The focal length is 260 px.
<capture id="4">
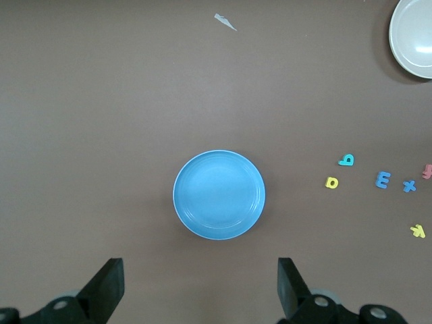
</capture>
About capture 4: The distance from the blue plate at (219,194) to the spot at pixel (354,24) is forty-six centimetres.
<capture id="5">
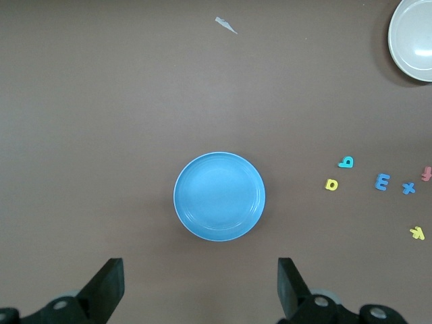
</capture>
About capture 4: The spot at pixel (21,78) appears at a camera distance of fifty-four centimetres.
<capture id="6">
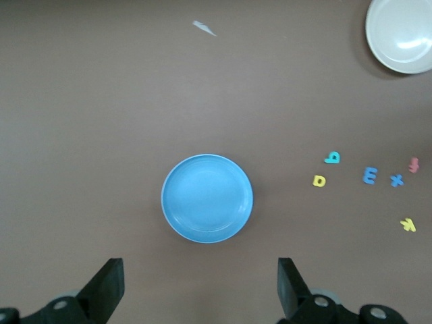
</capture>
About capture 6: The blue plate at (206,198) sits fifty-eight centimetres from the camera.
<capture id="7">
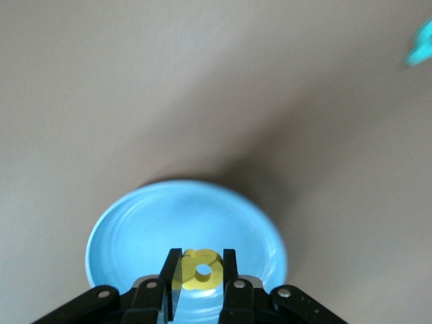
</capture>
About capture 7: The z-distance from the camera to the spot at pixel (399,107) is twenty-three centimetres.
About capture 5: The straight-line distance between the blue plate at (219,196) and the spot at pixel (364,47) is forty-five centimetres.
